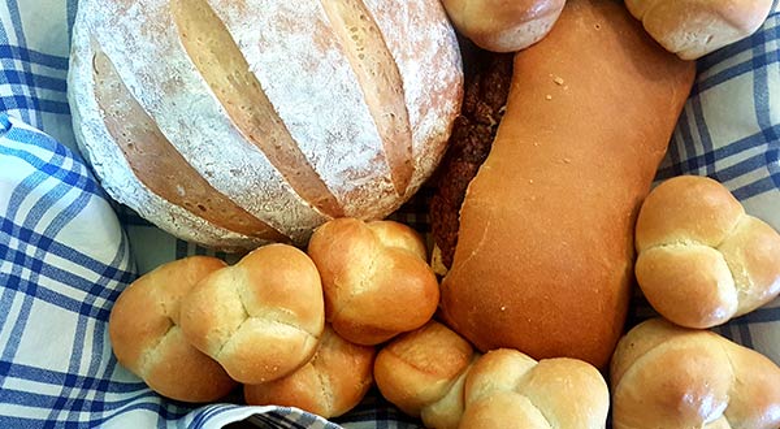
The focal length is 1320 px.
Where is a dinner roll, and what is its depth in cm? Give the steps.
Location: (164, 336)
Endpoints: (150, 272), (182, 399)
Size in pixels = sqrt((182 - 150)^2 + (399 - 272)^2) = 131 px
True size: about 7.0 cm
Distance from the camera = focal length * true size / size in pixels = 1320 * 7.0 / 131 = 70.5 cm
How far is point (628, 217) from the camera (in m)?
0.707
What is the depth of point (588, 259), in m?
0.695
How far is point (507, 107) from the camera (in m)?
0.729
